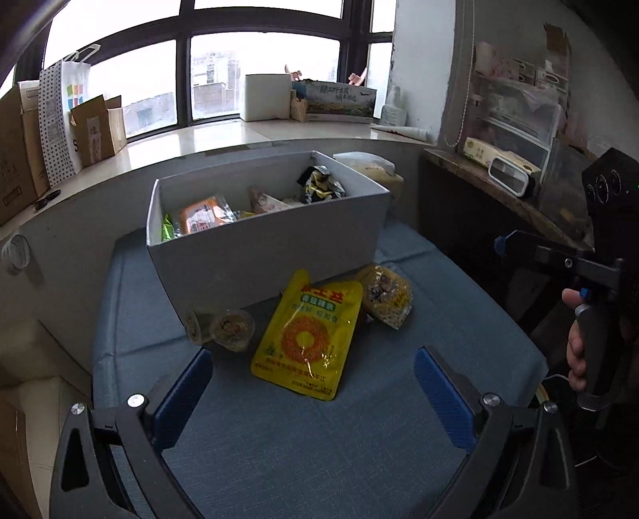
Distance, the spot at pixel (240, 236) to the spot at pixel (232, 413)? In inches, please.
6.7 inches
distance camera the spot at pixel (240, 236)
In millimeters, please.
226 millimeters
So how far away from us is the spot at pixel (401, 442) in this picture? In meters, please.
0.182 meters
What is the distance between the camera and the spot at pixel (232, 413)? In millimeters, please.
197 millimeters
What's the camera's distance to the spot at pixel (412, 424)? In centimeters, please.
19.6 centimeters
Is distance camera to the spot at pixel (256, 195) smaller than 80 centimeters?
yep
